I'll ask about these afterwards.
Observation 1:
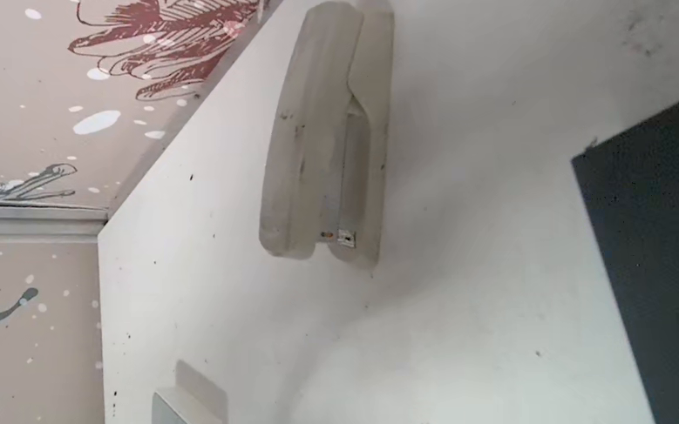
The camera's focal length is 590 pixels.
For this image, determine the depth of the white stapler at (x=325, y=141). around 23.9cm
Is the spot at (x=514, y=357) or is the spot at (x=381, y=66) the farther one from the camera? the spot at (x=381, y=66)
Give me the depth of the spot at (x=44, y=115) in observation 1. around 52.2cm
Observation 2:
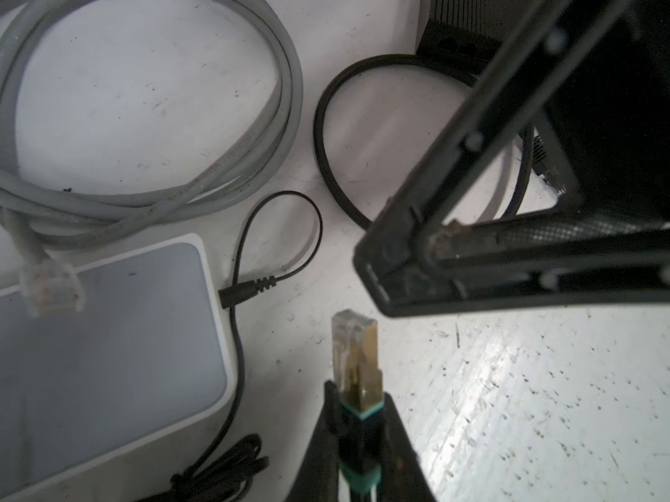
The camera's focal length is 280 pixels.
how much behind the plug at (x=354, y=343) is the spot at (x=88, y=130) around 9.0cm
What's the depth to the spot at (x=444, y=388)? around 13.8cm
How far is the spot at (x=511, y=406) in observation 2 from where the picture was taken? around 13.7cm
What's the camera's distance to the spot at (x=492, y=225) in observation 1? around 21.0cm
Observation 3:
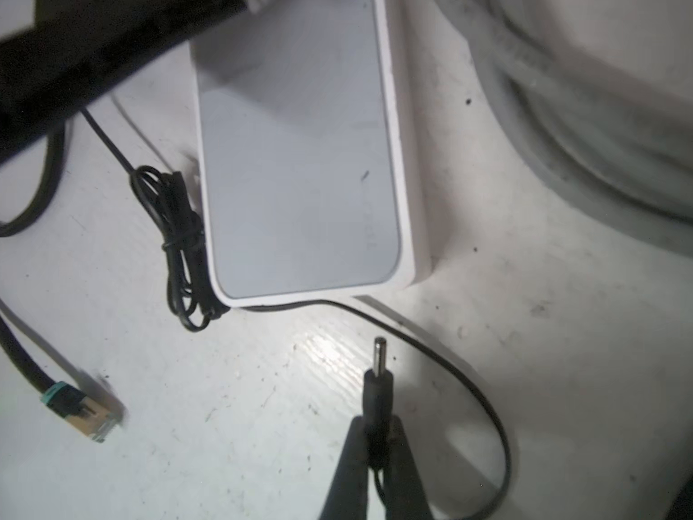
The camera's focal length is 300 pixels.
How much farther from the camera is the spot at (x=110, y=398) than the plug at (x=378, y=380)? around 8.9cm
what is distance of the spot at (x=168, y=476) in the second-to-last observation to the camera around 12.3cm
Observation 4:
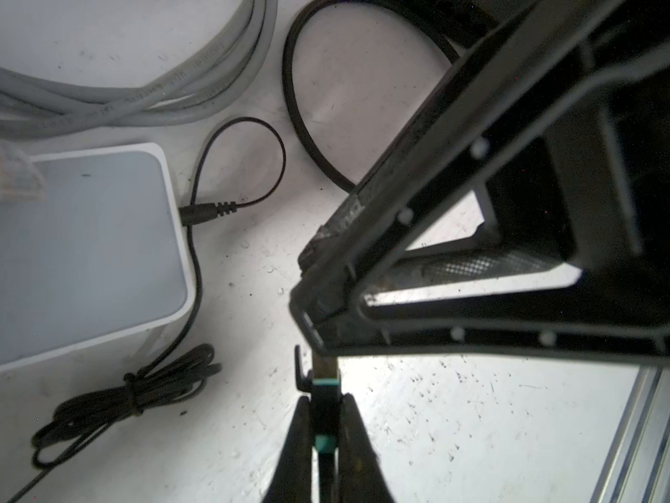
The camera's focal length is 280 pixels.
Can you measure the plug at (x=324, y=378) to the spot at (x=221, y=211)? around 8.3cm
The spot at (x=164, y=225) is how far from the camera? around 11.2cm
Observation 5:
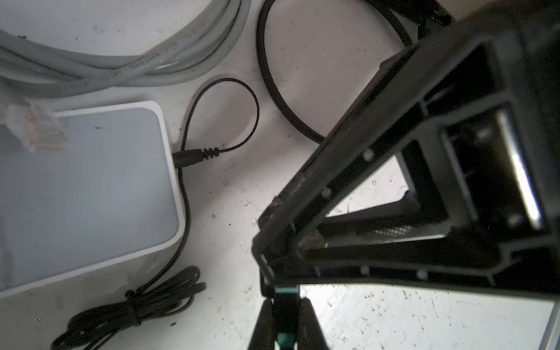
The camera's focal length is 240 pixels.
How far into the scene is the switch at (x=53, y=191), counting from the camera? around 10.8cm
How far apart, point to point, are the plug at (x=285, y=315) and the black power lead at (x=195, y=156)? around 8.8cm
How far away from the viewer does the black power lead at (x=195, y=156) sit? around 13.4cm
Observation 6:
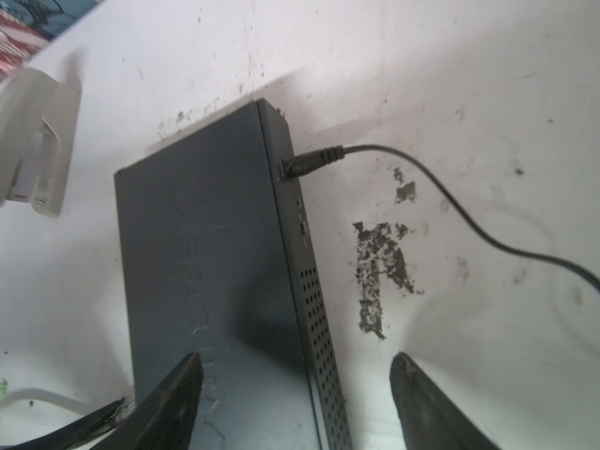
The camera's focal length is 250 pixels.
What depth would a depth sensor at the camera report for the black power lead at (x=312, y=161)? around 10.8cm
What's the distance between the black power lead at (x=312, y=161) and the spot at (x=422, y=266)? around 6.1cm
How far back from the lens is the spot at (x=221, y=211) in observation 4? around 12.8cm
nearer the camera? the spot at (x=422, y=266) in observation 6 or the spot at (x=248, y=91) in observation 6 the spot at (x=422, y=266) in observation 6
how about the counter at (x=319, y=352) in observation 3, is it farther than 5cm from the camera yes
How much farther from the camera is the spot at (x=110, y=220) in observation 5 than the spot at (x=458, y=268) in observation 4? 2.3cm
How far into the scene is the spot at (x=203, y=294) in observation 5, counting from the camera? around 14.0cm
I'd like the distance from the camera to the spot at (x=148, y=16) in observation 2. around 19.2cm
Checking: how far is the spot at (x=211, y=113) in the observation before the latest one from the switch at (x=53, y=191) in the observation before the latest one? around 8.4cm
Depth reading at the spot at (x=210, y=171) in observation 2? around 14.0cm
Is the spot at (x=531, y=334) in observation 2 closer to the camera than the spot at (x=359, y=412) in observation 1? yes
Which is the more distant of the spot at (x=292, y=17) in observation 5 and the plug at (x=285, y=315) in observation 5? the spot at (x=292, y=17) in observation 5
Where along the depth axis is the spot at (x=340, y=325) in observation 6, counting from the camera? around 11.7cm
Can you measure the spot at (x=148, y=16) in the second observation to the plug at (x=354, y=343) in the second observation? around 24.0cm
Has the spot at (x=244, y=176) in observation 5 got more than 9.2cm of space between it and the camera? yes
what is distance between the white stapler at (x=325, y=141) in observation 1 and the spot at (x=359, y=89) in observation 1 around 2.6cm
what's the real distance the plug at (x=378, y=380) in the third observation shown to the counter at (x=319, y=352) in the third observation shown around 3.4cm
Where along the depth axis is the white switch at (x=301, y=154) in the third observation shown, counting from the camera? around 8.8cm
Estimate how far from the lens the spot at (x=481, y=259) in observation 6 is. around 9.7cm
